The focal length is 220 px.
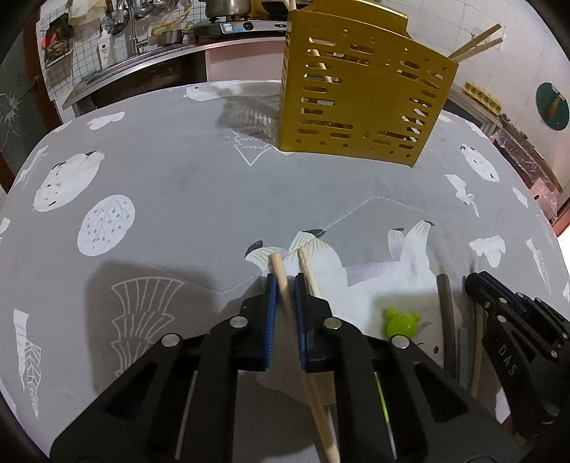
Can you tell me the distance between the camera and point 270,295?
98mm

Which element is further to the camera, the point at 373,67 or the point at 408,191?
the point at 408,191

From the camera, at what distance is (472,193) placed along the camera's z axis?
19.8cm

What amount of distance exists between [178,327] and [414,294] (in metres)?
0.148

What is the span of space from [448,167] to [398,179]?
11.2 centimetres

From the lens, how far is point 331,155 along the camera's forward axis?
0.653 ft

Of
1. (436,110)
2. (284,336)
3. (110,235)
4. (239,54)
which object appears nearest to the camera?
(284,336)

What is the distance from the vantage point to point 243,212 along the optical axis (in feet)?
0.498

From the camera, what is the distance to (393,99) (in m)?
0.150

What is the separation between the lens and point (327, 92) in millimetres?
150

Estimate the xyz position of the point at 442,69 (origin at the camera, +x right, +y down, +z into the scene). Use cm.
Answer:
(13.8, -13.8, 11.6)

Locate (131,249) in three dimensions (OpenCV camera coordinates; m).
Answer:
(-0.105, 0.015, 0.124)

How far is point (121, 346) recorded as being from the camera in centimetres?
8.8

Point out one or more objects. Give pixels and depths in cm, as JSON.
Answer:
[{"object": "printed cotton tablecloth", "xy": [178, 185], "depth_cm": 16.0}]

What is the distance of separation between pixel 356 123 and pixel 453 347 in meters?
0.196

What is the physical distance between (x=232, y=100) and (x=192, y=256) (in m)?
0.216

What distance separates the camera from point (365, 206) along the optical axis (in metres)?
0.165

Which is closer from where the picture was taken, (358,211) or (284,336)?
(284,336)
